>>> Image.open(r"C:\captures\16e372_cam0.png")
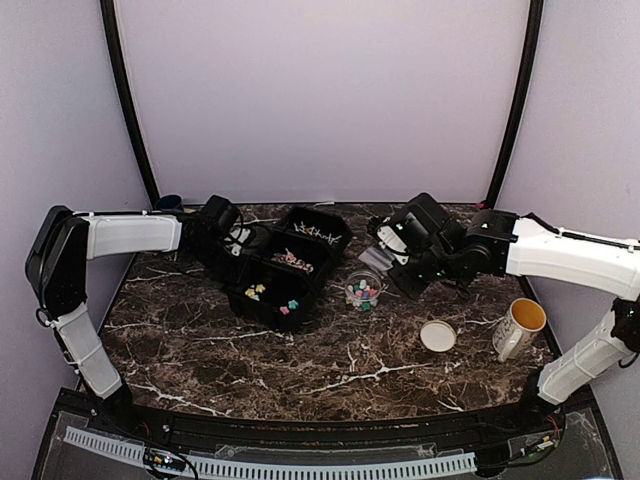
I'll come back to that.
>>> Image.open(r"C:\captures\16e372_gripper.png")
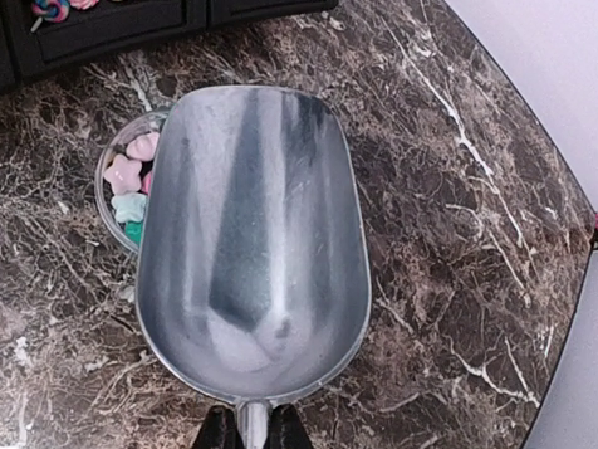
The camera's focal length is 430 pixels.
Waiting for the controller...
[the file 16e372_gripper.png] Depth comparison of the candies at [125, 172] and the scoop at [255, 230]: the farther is the candies.
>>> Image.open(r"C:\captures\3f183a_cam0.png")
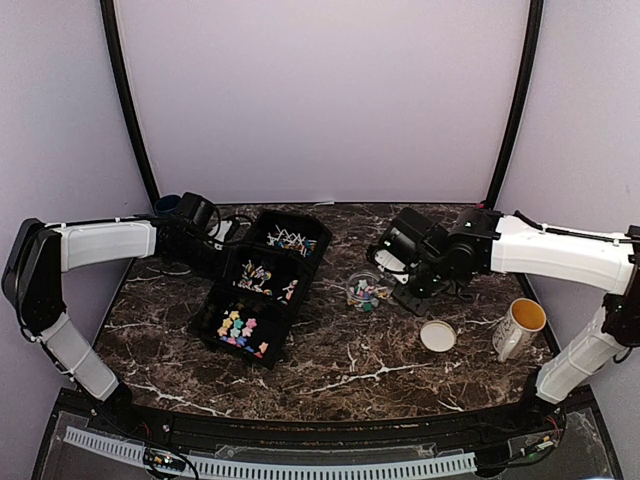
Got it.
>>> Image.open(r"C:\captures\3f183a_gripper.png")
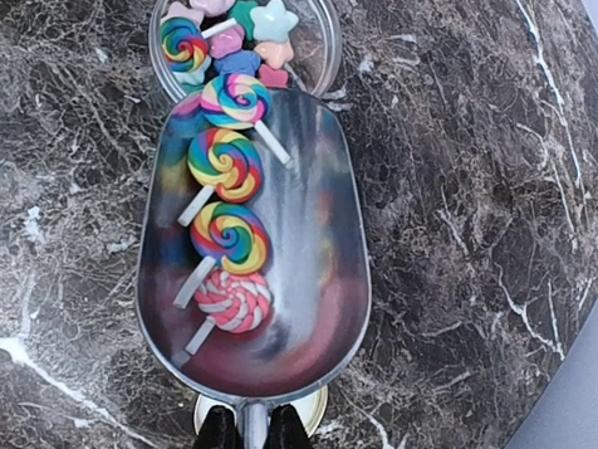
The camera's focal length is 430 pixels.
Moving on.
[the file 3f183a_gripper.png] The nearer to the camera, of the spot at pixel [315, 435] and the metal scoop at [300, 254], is the metal scoop at [300, 254].
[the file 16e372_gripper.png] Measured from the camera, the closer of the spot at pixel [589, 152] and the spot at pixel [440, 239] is the spot at pixel [440, 239].
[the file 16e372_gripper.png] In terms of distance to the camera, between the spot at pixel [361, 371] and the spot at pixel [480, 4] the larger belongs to the spot at pixel [480, 4].
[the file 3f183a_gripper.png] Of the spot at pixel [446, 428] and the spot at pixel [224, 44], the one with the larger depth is the spot at pixel [446, 428].
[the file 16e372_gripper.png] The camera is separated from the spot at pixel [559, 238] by 47.8 centimeters.
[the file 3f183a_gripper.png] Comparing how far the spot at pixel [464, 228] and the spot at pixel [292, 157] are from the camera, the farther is the spot at pixel [464, 228].
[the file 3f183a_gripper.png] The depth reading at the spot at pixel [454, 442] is 34.3 centimeters.
